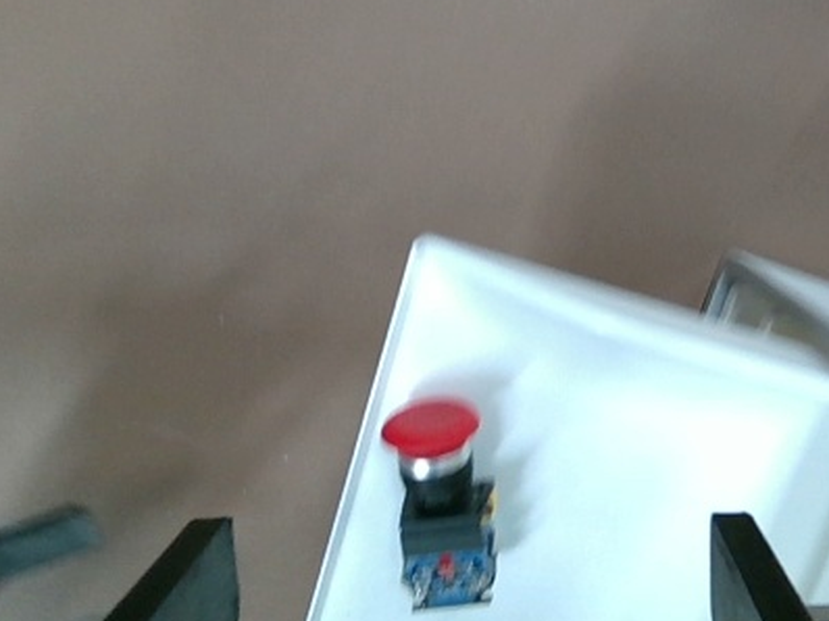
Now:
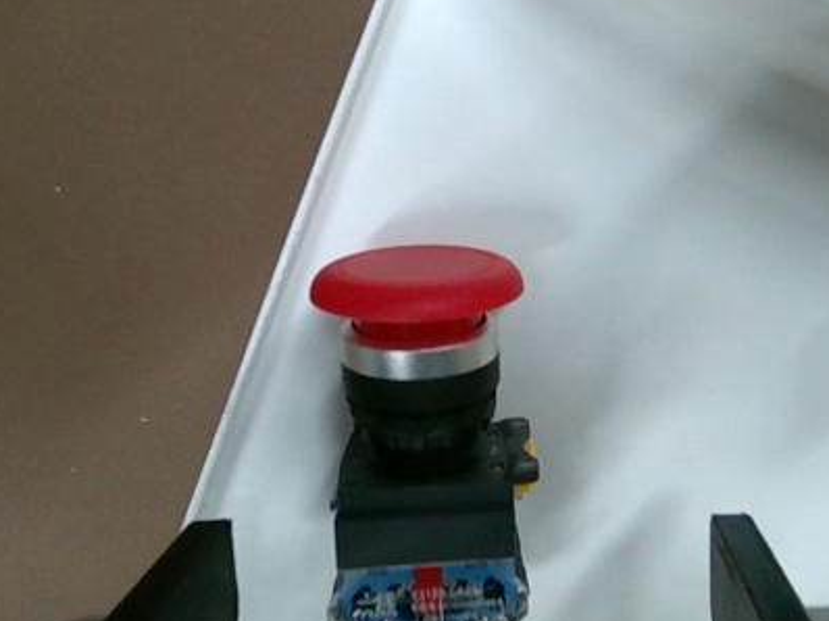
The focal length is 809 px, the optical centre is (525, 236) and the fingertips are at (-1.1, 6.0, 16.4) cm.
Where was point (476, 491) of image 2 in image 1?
[465, 519]
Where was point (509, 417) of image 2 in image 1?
[481, 480]
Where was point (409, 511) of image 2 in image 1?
[437, 533]
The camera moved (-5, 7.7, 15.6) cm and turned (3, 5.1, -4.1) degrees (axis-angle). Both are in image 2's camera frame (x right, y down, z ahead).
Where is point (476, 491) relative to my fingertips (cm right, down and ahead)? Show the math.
Match in image 1: (465, 519)
Lens distortion: small
With the camera's turn undone = (465, 519) rotated by (-3, -5.1, 4.1) degrees = (368, 563)
Shift in x = 368 - 476 = -108 px
Pixels from centre = 368 - 525 = -157 px
Depth = (focal length × move right - pixels from centre × move ahead) / shift = (809 × (-5) - (-157) × 15.6) / (-108) = (-4045 - (-2449.2)) / (-108) = -1595.8 / (-108) = 14.8 cm
Right of the camera = (x - centre x) × depth / focal length = (476 - 525) × 14.8 / 809 = -0.9 cm
Down from the camera = (y - centre y) × depth / focal length = (491 - 236) × 14.8 / 809 = 4.7 cm
From the fingertips = (right, down, depth) - fingertips = (-0.9, 4.7, 14.8) - (-1.1, 6.0, 16.4) = (0.2, -1.3, -1.6) cm
Between the fingers? maybe
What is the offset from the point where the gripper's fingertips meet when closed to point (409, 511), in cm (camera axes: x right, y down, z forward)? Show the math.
Match in image 1: (437, 533)
Lens distortion: small
With the camera's turn undone = (437, 533) rotated by (-3, -5.1, 4.1) degrees = (337, 577)
Shift in x = 337 - 409 = -72 px
Pixels from centre = 337 - 525 = -188 px
Depth = (focal length × move right - pixels from centre × move ahead) / shift = (809 × (-5) - (-188) × 15.6) / (-72) = (-4045 - (-2932.8)) / (-72) = -1112.2 / (-72) = 15.4 cm
Right of the camera = (x - centre x) × depth / focal length = (409 - 525) × 15.4 / 809 = -2.2 cm
Down from the camera = (y - centre y) × depth / focal length = (511 - 236) × 15.4 / 809 = 5.2 cm
From the fingertips = (right, down, depth) - fingertips = (-2.2, 5.2, 15.4) - (-1.1, 6.0, 16.4) = (-1.1, -0.8, -1.0) cm
Between the fingers? yes
